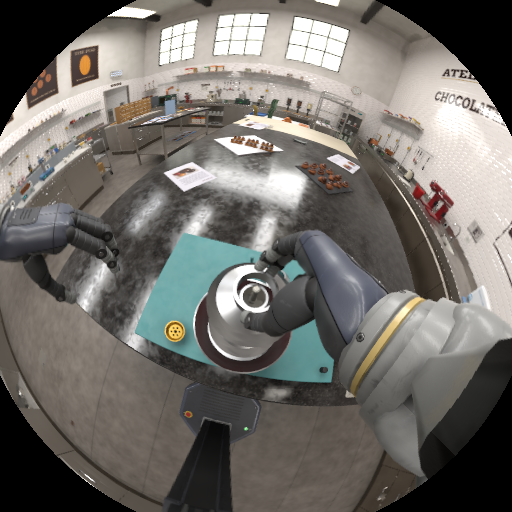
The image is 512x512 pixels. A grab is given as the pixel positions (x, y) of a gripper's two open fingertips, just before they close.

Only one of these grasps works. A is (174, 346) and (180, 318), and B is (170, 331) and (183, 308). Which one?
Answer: A

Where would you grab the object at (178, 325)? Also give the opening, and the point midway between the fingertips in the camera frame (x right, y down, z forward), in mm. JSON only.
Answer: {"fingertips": [[170, 344], [182, 320]], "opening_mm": 77, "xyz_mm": [-218, 210, 401]}

